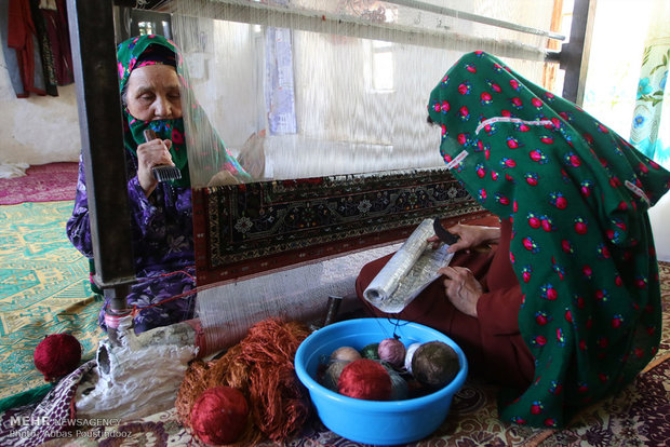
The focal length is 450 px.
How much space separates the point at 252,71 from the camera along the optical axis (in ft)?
4.17

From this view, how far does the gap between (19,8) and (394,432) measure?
625 cm

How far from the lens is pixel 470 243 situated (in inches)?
60.2

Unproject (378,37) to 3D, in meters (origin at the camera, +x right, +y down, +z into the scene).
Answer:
(0.14, -0.62, 1.47)

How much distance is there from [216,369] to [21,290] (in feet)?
4.11

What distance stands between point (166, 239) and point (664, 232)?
2756 mm

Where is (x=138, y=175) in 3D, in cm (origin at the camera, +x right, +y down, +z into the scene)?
(-61, -15, 139)

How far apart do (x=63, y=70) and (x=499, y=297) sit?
643 cm

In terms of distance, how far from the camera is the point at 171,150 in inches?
55.7

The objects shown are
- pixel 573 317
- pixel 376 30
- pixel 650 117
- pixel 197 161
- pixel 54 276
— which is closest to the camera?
pixel 573 317

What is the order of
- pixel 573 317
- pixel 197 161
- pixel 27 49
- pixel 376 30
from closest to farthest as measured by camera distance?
pixel 573 317 → pixel 197 161 → pixel 376 30 → pixel 27 49

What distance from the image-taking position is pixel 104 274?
1147 millimetres

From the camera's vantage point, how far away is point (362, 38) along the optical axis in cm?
144

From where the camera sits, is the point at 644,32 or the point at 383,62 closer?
the point at 383,62

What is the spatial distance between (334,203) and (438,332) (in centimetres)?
53

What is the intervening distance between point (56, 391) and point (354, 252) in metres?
0.99

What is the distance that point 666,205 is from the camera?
8.67 ft

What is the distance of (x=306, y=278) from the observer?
5.08ft

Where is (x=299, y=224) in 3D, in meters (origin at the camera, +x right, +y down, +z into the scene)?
(-0.11, 0.00, 1.46)

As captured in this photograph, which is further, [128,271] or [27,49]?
[27,49]

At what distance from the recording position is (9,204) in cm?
368

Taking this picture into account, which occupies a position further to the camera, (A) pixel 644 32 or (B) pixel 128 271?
(A) pixel 644 32

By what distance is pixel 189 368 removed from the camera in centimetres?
128
